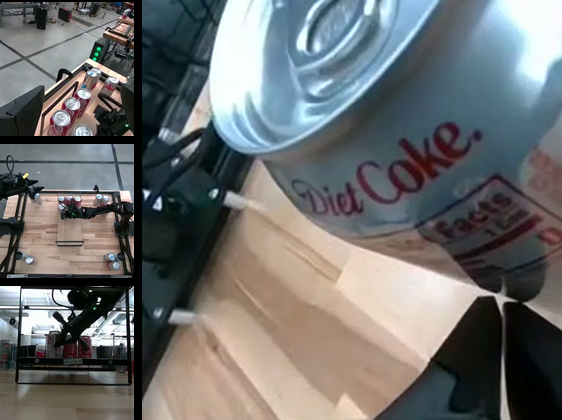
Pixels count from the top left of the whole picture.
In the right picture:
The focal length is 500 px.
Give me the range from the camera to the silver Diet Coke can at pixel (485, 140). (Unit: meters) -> approx. 0.060m
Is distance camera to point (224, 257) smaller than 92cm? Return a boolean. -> true
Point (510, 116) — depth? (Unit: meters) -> approx. 0.058m
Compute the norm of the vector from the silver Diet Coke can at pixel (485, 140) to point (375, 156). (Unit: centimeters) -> approx. 1.4cm
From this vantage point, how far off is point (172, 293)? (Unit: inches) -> approx. 17.3in
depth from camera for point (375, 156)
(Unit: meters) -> approx. 0.064m
